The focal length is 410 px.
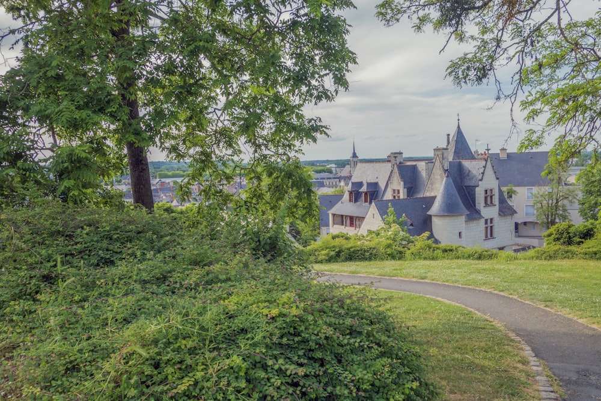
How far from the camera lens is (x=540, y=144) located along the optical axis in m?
9.73

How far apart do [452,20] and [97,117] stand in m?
7.35

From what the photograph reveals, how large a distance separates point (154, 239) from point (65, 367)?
114 inches

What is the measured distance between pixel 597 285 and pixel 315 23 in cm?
966

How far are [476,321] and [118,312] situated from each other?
6.94m

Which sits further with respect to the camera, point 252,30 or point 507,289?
point 507,289

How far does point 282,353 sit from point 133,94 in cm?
624

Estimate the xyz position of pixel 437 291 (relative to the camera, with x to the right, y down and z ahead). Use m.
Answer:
(3.68, 2.43, 10.88)

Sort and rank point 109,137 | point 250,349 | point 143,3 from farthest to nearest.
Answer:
1. point 109,137
2. point 143,3
3. point 250,349

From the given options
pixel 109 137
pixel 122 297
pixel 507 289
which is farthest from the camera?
pixel 507 289

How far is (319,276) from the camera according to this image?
15.3 ft

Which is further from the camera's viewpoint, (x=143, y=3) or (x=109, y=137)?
(x=109, y=137)

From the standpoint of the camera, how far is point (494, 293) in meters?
10.4

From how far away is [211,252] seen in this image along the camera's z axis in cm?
484

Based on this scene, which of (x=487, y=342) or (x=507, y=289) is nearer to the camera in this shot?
(x=487, y=342)

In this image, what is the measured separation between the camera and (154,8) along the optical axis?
7.31 m

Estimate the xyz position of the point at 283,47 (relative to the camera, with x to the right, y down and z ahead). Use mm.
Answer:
(-343, -3165, 8414)

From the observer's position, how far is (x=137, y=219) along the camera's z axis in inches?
235

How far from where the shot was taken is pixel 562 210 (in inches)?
1631

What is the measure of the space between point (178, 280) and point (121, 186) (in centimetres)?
748

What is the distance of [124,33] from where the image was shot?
8820 mm

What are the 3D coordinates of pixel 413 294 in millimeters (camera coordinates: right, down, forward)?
(2887, 2418, 10398)

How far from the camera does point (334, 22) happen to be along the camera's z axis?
722cm
